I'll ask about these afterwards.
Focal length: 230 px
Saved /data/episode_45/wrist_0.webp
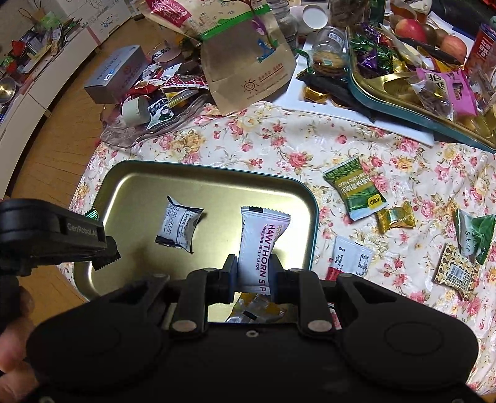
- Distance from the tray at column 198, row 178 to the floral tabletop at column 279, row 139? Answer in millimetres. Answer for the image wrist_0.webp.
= 116
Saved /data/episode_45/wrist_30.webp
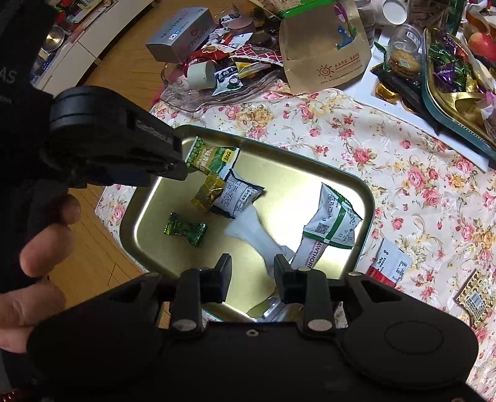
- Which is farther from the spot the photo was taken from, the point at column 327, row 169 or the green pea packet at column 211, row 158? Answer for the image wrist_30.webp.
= green pea packet at column 211, row 158
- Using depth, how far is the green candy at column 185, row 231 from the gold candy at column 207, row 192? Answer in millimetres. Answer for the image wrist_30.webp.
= 60
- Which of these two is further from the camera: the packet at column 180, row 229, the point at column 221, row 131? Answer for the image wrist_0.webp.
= point at column 221, row 131
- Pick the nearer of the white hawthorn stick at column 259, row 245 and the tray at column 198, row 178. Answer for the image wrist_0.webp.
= white hawthorn stick
